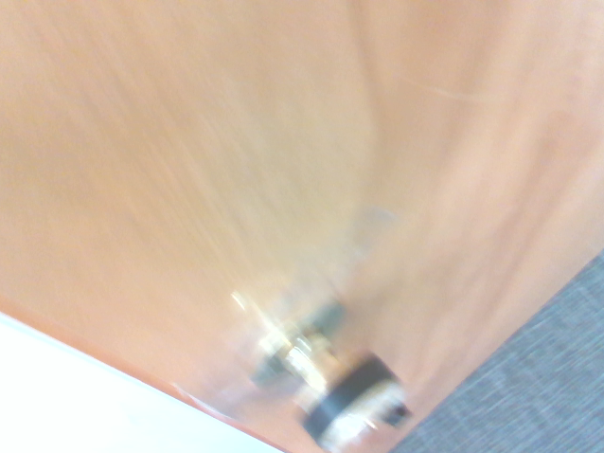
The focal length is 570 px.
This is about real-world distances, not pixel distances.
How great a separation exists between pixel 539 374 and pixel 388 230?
3.157 ft

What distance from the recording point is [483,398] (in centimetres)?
115.7

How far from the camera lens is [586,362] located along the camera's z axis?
3.821ft

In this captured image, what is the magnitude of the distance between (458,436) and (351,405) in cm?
91.1

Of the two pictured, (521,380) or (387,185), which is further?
(521,380)

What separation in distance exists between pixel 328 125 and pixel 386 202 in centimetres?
9.9

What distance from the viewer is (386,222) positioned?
34.3 cm

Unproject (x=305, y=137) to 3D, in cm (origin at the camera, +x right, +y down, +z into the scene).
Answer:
(0.1, -3.6, 23.1)

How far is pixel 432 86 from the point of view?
26.5cm

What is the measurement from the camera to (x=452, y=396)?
3.828 ft

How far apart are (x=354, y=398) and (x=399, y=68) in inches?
7.16

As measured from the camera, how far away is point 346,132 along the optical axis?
0.247 m

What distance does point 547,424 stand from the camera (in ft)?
3.678

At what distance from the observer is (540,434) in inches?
43.90

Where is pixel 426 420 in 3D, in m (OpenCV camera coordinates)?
(0.248, 0.386, 1.154)

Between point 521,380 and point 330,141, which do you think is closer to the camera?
point 330,141
